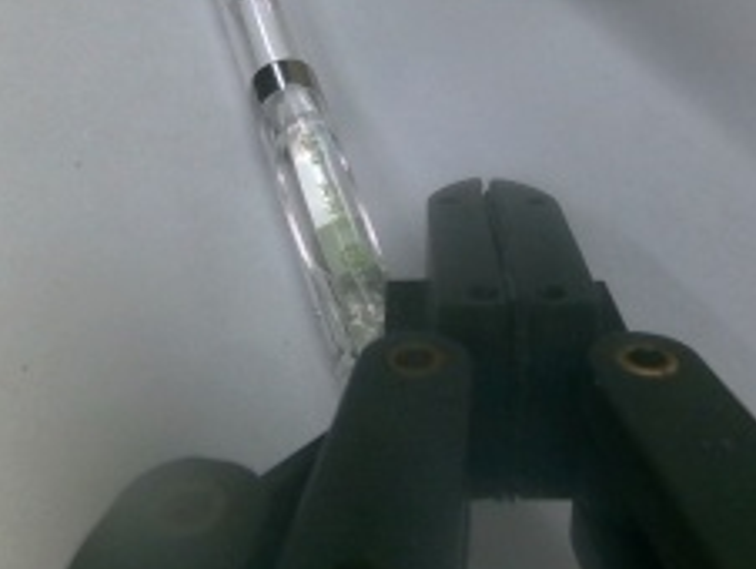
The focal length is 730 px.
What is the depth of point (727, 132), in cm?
12.5
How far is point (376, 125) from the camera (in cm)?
12.4
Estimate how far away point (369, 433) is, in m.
0.06
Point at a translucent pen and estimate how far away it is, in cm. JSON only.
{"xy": [329, 225], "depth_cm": 11.4}
